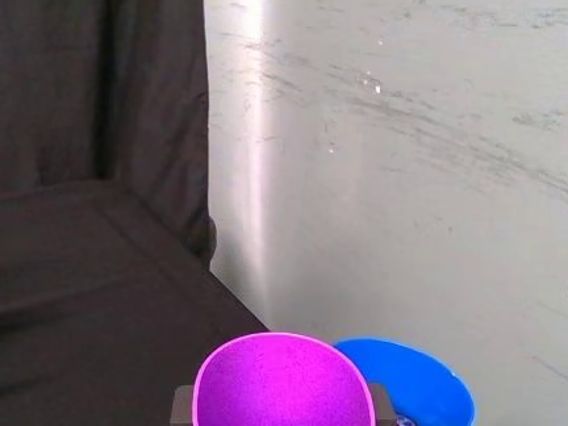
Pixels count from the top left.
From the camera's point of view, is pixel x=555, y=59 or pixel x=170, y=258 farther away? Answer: Pixel x=170, y=258.
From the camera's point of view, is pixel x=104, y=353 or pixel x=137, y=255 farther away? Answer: Pixel x=137, y=255.
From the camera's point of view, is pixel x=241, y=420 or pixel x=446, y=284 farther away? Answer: Pixel x=446, y=284.
